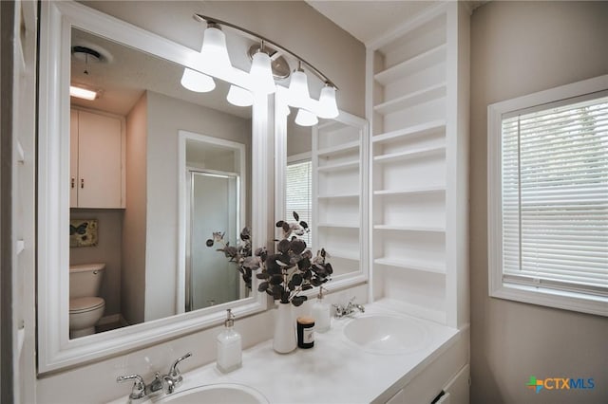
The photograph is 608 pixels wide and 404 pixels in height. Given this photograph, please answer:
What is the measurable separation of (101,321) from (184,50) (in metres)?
1.03

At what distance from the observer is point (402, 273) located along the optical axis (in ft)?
6.30

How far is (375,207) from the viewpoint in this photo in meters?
1.94

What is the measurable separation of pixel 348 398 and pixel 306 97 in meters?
1.33

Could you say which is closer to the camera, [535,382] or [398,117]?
[535,382]

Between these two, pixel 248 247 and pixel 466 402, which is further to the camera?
pixel 466 402

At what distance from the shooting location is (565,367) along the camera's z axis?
139cm

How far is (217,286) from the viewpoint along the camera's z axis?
1.21 meters

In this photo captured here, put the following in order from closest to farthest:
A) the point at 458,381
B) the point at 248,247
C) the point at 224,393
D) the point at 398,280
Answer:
the point at 224,393 < the point at 248,247 < the point at 458,381 < the point at 398,280

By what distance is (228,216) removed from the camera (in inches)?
49.2

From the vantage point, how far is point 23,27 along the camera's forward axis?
0.60m

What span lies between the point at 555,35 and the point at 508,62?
0.21 metres

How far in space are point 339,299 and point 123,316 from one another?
1.16 m

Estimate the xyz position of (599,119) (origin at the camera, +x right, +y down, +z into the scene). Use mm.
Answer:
(1432, -402, 1336)

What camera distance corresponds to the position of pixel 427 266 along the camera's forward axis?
5.68 feet

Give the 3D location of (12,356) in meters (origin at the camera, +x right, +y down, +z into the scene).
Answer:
(-0.33, 0.18, 0.32)

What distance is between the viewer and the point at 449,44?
160cm

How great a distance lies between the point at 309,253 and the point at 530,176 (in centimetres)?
131

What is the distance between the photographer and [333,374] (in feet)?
3.54

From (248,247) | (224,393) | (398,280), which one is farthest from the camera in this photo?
(398,280)

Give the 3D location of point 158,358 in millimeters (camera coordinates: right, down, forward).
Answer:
(-529, 570, 1001)

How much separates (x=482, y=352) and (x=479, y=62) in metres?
1.77

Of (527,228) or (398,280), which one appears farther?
(398,280)
